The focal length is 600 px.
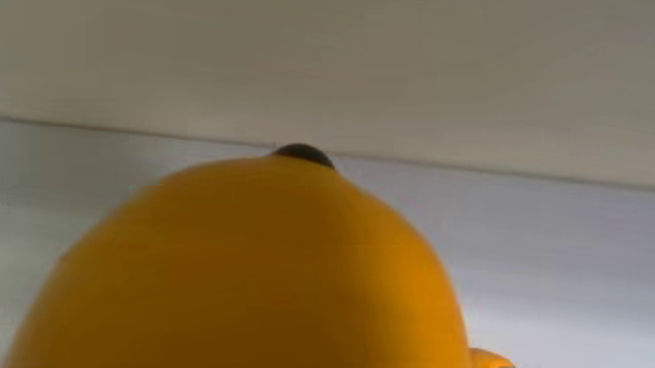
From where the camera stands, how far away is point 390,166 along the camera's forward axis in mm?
246

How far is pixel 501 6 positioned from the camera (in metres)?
0.192

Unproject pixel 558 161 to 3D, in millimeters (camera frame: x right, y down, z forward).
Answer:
(85, -8, 239)

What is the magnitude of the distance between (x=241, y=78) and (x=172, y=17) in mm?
34

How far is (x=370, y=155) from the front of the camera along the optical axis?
24.5 centimetres

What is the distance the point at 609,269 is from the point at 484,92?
0.076m

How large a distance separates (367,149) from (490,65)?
57 mm

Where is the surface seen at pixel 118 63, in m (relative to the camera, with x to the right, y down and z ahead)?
(-0.080, -0.046, 0.221)

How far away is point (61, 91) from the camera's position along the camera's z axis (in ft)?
0.765

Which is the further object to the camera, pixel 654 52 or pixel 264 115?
pixel 264 115

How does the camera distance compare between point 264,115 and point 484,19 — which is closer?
point 484,19

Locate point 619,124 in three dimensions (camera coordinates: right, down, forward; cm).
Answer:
(9.9, -2.0, 22.3)

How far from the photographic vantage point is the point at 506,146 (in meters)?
0.235

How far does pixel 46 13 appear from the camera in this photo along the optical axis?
0.206m

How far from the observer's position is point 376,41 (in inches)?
8.05

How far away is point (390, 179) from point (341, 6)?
7.4 cm

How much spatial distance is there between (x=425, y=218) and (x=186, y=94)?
0.103m

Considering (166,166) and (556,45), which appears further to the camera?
(166,166)

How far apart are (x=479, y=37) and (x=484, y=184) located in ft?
0.215

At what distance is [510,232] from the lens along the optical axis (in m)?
0.230

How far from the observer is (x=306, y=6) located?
0.197 meters
